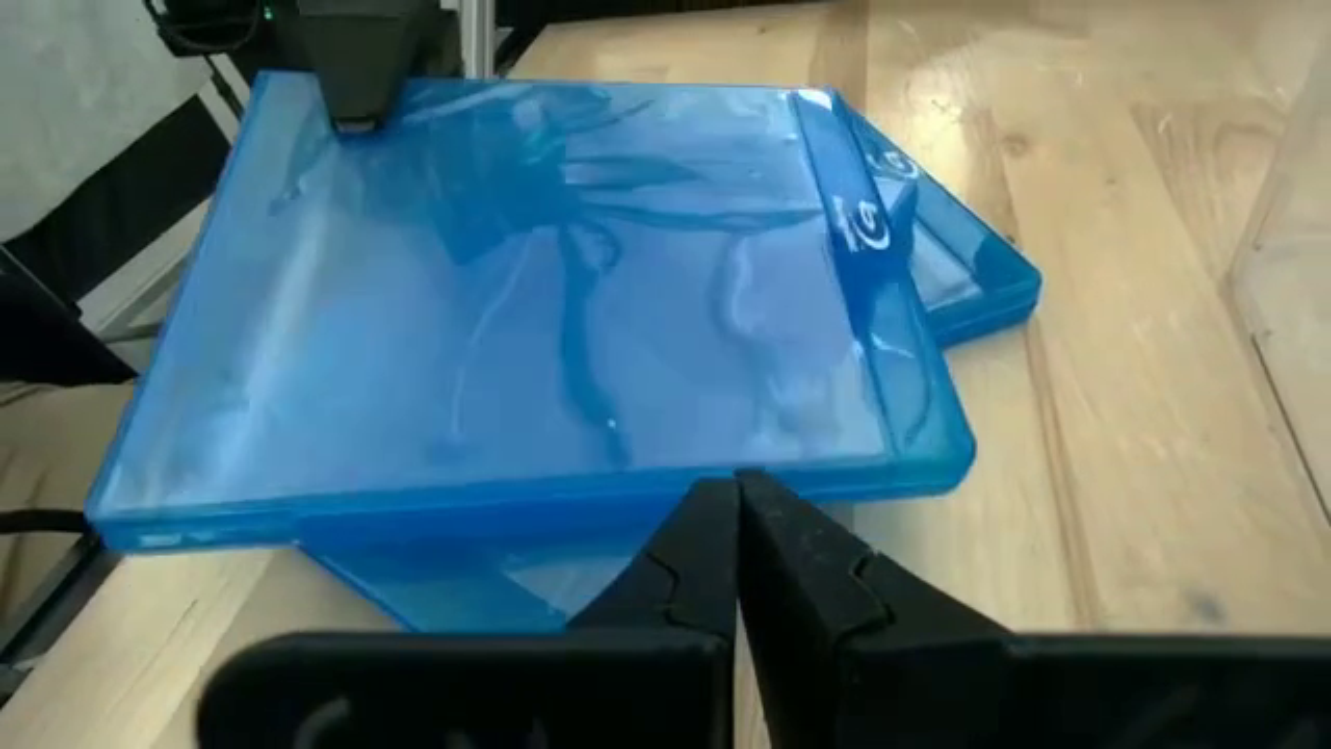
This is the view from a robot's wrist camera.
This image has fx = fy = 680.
I need the width of the top blue case near (539, 313).
1. 0.79 meters
2. 0.37 meters
3. 0.17 meters
-> 3
